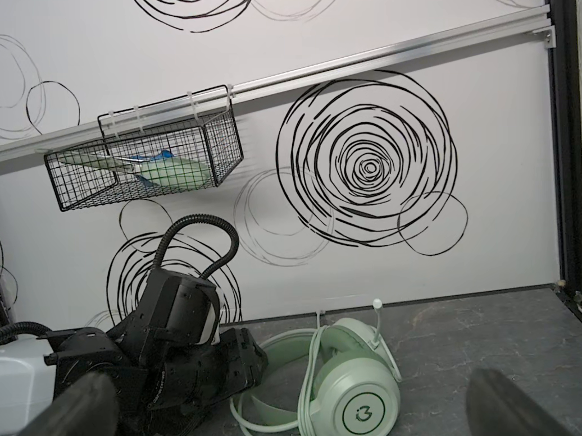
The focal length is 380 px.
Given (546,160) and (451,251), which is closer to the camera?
(546,160)

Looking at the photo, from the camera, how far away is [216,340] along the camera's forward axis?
48.2 cm

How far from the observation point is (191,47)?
652 mm

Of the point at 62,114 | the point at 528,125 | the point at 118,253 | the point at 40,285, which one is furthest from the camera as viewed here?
the point at 40,285

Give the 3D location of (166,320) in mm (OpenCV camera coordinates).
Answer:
(-125, 94, 390)

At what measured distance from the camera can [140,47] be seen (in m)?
0.67

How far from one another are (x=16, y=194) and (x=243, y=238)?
0.52m

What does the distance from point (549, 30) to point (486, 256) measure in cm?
36.4

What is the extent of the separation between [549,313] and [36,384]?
2.191 ft

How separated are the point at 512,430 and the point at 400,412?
48.4 centimetres

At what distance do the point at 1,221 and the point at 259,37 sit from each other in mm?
714

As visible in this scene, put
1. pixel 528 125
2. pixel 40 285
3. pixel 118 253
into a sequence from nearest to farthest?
pixel 528 125 → pixel 118 253 → pixel 40 285

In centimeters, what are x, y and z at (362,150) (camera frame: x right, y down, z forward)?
(12.8, -11.8, 67.5)

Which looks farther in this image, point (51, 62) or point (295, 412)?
point (51, 62)

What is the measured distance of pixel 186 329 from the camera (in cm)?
39.4

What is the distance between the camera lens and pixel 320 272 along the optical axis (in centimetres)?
76.4

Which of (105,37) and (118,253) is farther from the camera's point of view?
(118,253)

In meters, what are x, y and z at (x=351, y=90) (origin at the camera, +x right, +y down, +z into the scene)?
(0.106, -0.210, 0.640)

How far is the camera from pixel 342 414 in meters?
0.46

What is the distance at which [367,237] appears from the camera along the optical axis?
72.7cm

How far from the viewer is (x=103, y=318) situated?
895 millimetres

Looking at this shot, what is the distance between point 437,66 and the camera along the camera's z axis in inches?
23.72

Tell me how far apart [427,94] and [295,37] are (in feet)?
0.80
